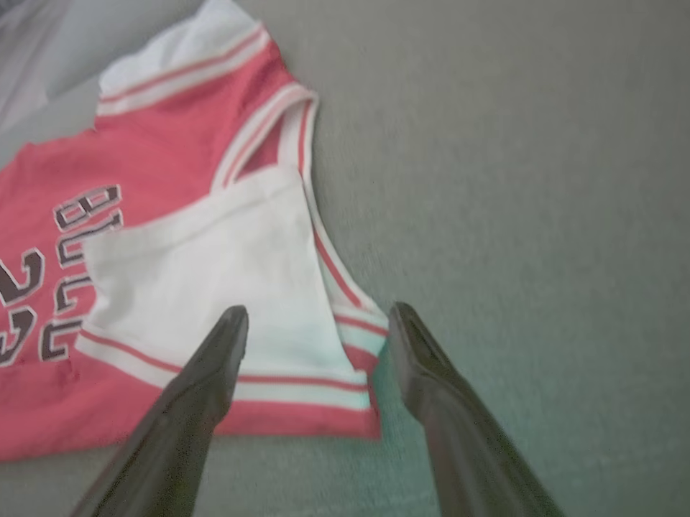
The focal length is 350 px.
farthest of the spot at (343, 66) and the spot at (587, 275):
spot at (343, 66)
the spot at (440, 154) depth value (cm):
18.9
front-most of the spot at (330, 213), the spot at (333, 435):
spot at (333, 435)
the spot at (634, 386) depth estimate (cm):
13.4
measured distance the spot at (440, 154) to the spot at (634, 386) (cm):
12.9
